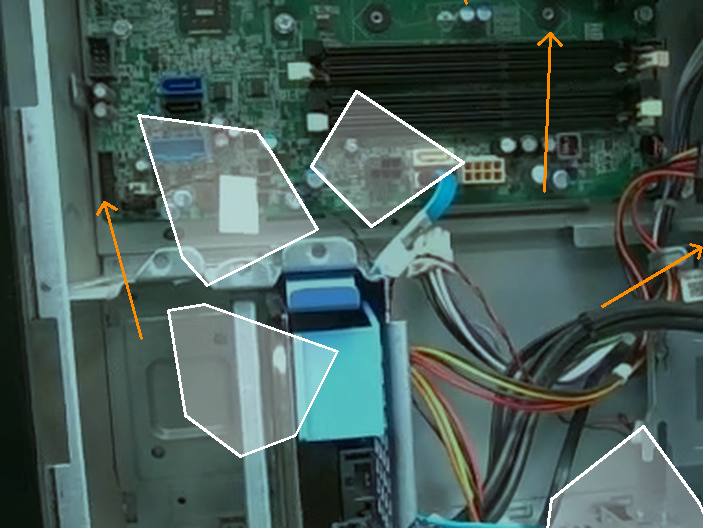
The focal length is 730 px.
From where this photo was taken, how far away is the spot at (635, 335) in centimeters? approximately 30.0 cm
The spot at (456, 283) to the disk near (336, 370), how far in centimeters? approximately 14.5 cm
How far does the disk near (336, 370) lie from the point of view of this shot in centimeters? approximately 17.4 cm
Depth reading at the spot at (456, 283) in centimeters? approximately 31.0 cm
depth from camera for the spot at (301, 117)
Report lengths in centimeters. approximately 30.9 cm
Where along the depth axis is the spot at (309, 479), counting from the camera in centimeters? approximately 17.8 cm
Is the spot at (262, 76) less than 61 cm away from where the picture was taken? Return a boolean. true
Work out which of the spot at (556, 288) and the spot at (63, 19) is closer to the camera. the spot at (63, 19)
